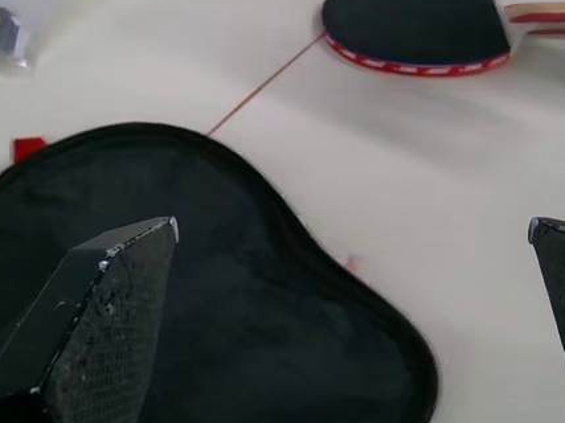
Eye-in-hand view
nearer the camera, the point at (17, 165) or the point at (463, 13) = point at (17, 165)
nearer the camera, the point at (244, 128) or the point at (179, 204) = point at (179, 204)
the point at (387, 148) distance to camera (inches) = 12.8
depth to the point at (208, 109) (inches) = 14.1
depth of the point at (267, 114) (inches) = 13.8
